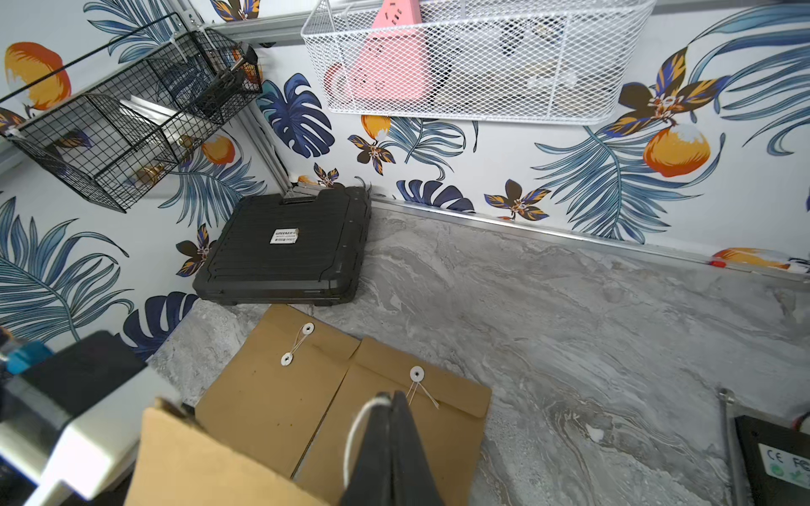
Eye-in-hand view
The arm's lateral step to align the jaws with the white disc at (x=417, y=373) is 4.1 centimetres right.
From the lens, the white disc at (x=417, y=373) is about 48.9 centimetres away.
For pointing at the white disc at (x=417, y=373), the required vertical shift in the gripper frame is down.
